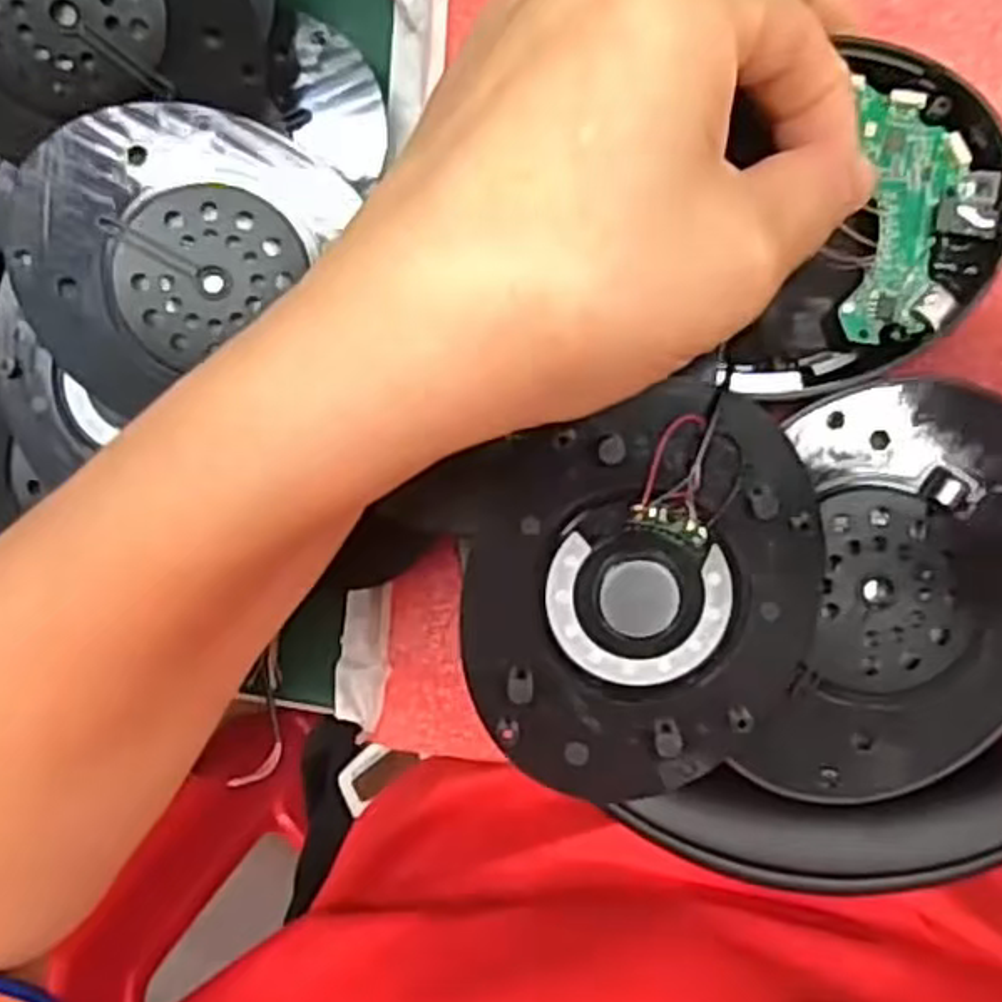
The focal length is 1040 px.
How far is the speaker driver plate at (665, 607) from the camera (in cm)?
21.2
